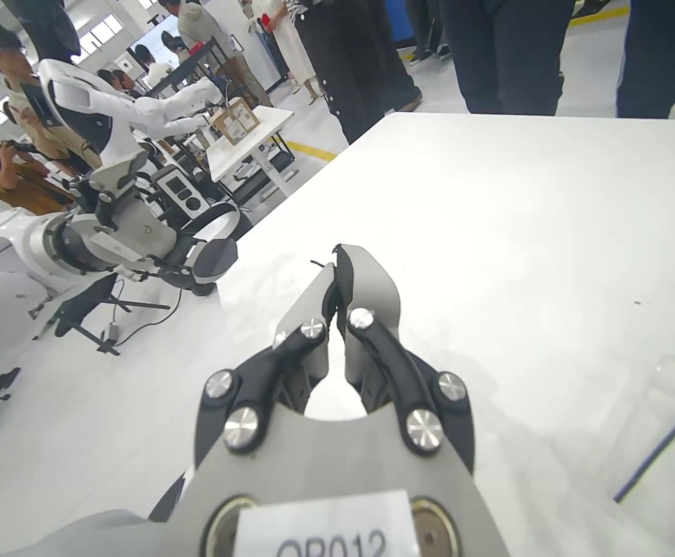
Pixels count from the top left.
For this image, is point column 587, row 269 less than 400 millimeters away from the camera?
Yes

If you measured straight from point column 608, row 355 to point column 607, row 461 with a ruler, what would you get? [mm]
71

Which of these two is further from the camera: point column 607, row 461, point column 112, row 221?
point column 112, row 221

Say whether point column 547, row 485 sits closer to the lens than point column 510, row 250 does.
Yes

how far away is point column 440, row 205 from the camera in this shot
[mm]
336

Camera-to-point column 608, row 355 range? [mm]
179

